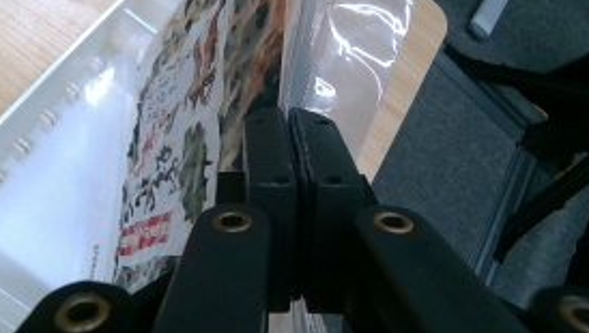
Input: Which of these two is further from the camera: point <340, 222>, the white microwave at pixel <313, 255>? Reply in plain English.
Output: I can't find the white microwave in this picture.
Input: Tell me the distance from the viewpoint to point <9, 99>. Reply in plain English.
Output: The depth is 0.297 m.
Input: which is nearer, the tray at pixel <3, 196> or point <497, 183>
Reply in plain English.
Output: The tray at pixel <3, 196>, by the look of it.
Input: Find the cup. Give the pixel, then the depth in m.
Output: I can't spot any cup.
